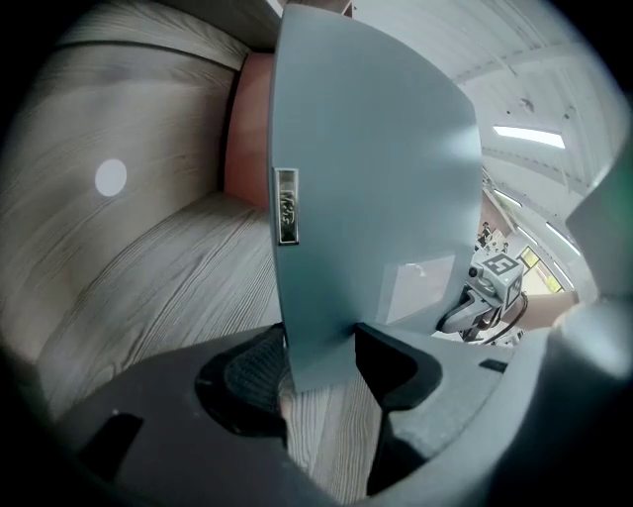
pixel 213,261 camera range: 20.2 cm.
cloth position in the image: No cloth visible.
estimated depth of the blue-grey file box seen at 376,178: 6.8 cm.
distance between pixel 289,187 and pixel 357,302: 7.3 cm.
